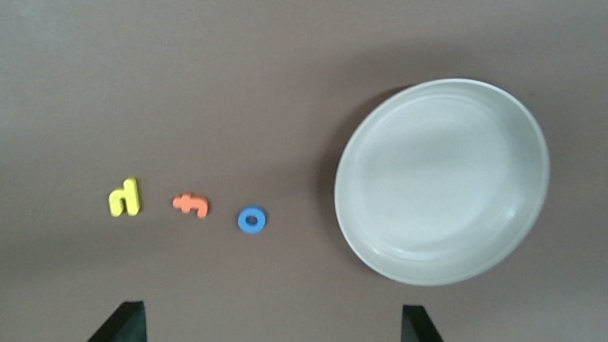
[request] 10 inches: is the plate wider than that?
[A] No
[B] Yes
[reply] [A]
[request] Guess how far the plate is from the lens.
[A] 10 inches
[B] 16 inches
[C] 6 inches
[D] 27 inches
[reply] [B]
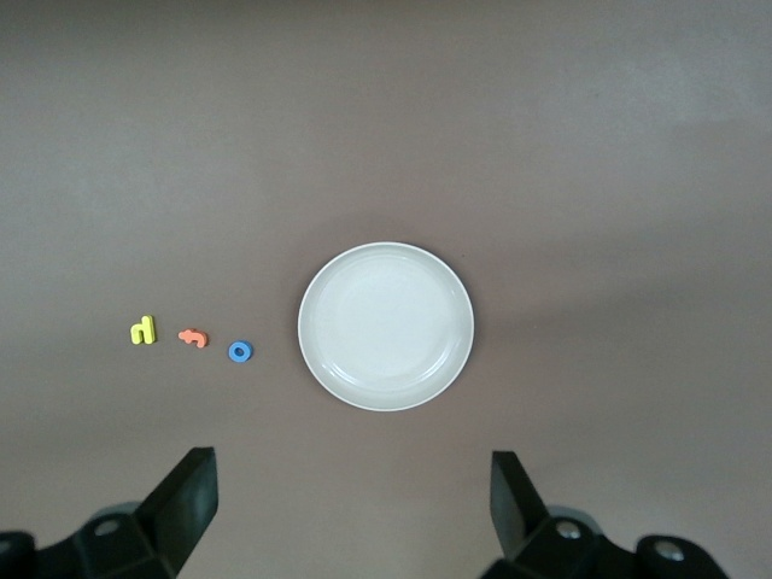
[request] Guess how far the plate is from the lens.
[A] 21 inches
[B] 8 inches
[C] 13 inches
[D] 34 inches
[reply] [A]
